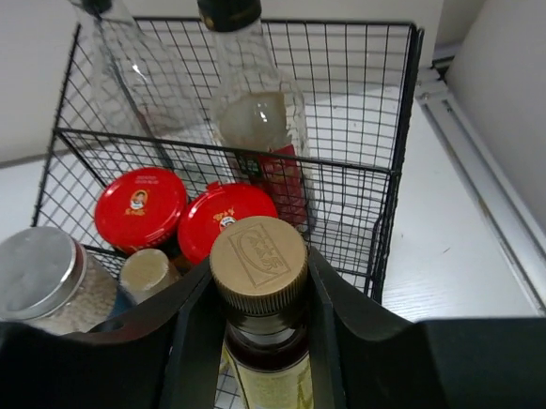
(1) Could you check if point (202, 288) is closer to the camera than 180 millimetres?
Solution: Yep
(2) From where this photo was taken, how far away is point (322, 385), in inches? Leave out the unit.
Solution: 3.5
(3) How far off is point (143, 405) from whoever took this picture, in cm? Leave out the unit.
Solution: 6.2
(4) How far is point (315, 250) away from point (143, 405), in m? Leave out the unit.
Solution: 0.086
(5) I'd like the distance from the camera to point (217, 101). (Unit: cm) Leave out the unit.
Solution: 25.2
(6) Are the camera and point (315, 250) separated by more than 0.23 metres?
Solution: Nope
